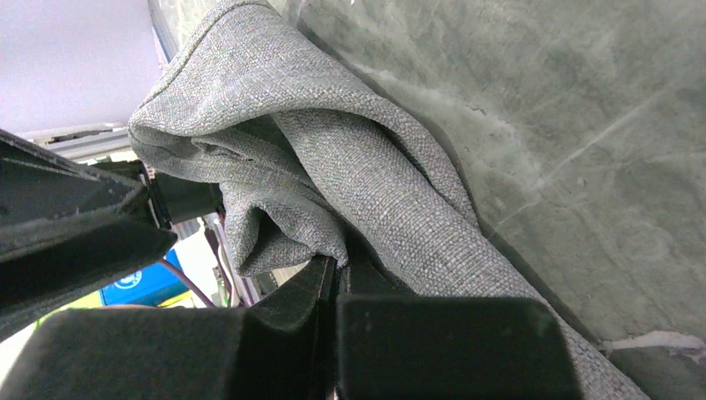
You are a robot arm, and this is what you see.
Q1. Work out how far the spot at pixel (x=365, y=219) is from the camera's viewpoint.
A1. 96 millimeters

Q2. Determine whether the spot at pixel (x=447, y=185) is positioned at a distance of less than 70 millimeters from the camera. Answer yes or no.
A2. No

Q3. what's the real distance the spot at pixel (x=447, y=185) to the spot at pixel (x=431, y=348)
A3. 65 millimeters

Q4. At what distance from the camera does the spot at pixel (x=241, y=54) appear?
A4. 119 millimeters

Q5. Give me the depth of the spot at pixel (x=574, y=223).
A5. 71 millimeters

